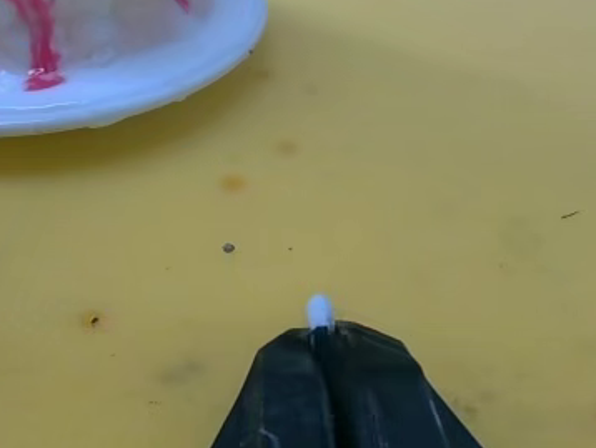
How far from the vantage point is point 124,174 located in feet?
0.474

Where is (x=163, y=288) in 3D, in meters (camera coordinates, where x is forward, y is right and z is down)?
(0.119, -0.025, 0.012)

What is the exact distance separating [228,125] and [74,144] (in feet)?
0.121

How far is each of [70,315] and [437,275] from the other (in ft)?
0.225

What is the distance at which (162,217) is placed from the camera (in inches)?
5.30

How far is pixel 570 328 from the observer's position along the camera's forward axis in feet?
0.393

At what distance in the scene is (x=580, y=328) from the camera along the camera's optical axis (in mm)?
120

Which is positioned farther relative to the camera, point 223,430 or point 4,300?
point 4,300

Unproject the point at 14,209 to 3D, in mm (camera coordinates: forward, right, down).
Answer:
(133, -59, -3)

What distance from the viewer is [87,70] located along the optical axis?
5.81 inches

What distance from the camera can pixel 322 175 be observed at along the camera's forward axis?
150mm

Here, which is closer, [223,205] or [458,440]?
[458,440]

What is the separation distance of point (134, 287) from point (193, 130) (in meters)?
0.053

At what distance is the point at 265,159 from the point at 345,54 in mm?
57

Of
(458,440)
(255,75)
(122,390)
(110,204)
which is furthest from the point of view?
(255,75)

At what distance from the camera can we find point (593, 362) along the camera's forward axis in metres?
0.115

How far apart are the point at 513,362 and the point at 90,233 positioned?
0.272ft

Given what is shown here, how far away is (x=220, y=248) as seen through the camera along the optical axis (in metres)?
0.128

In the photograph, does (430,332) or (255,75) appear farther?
(255,75)

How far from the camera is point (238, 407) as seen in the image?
0.257 ft

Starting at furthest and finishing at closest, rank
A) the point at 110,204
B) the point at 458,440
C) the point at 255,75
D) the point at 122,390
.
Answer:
1. the point at 255,75
2. the point at 110,204
3. the point at 122,390
4. the point at 458,440

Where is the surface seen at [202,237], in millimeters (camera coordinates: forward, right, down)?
(131, -19, 3)
